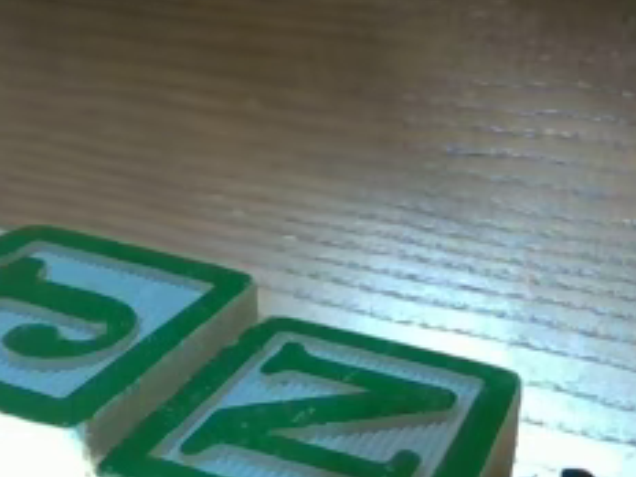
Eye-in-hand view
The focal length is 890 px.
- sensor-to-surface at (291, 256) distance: 21 cm
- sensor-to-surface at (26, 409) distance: 9 cm
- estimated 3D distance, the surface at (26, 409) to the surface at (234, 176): 12 cm
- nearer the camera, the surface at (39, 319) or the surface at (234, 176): the surface at (39, 319)
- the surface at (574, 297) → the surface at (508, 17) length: 6 cm
